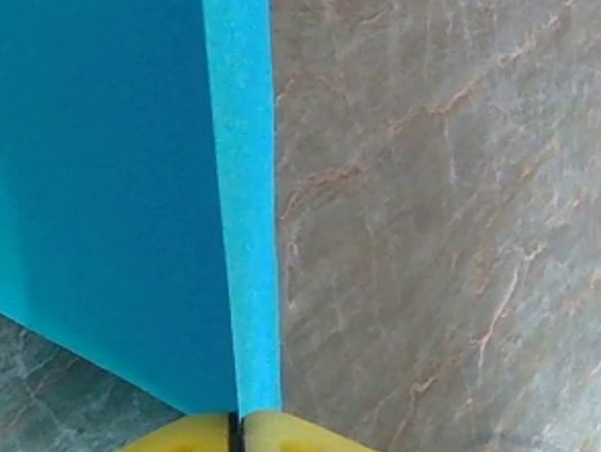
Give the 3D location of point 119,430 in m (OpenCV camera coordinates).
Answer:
(-0.036, 0.040, 0.160)

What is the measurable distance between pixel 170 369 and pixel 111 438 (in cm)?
7.6

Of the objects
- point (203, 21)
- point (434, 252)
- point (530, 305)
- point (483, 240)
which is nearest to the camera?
point (203, 21)

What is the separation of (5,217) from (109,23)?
28 mm

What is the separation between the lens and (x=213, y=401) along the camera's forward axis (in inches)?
3.61

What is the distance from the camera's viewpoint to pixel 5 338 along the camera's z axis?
133mm

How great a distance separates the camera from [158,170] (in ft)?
0.26

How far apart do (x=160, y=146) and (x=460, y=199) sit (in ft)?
0.62

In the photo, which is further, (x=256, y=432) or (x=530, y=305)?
(x=530, y=305)

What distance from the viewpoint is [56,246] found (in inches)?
3.43

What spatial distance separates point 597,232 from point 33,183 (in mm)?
334

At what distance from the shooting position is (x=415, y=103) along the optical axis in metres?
0.22

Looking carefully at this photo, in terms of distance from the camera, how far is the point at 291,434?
0.281 feet

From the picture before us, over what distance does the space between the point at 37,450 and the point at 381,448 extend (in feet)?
0.43

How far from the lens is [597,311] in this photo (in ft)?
1.31

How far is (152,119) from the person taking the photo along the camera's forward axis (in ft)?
0.25

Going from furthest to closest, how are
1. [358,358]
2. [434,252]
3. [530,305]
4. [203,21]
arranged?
[530,305], [434,252], [358,358], [203,21]

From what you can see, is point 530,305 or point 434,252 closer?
point 434,252

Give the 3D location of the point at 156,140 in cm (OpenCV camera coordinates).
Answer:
(-1.4, -0.8, 7.7)

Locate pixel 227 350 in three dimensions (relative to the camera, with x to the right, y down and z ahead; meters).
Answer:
(-0.008, 0.013, 0.086)

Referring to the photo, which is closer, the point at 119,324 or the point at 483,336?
the point at 119,324

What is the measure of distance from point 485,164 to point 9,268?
0.20 m

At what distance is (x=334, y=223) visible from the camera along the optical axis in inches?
7.99
